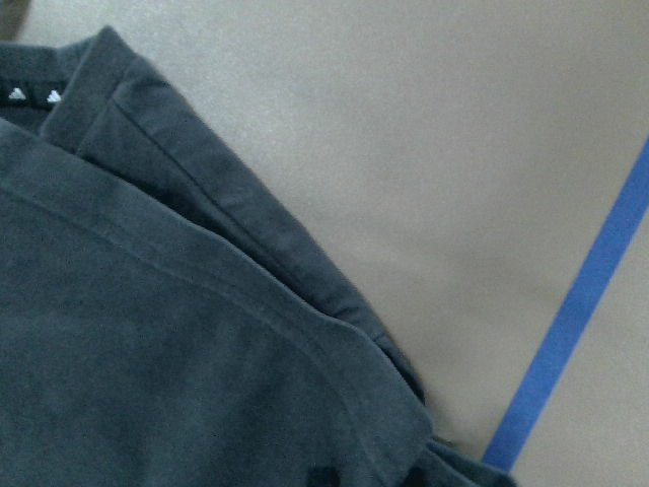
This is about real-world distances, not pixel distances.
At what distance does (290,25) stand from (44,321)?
15.6cm

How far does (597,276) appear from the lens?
0.550 feet

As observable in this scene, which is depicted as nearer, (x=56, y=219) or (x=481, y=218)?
(x=481, y=218)

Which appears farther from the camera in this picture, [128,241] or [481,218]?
[128,241]

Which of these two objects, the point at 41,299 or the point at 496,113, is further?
the point at 41,299

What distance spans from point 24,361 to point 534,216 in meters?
0.208

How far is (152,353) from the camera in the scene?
188mm

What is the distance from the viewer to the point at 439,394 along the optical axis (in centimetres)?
17.6

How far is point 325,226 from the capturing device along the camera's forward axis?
0.182 m

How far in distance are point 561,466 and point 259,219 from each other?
0.143 metres

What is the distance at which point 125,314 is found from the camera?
0.192 metres

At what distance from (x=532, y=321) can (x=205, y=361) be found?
0.409ft

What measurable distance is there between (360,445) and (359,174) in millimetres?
99

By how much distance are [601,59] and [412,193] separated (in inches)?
3.22

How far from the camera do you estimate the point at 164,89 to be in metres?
0.197

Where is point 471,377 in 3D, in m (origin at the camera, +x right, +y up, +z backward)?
(0.054, -0.051, -0.175)

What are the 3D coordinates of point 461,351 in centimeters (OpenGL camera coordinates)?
(5.1, -4.1, -17.5)

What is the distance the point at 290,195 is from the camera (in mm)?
184

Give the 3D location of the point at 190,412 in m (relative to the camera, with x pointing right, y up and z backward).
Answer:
(-0.052, -0.065, -0.179)

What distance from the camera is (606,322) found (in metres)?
0.167

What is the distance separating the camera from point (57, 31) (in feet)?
0.661
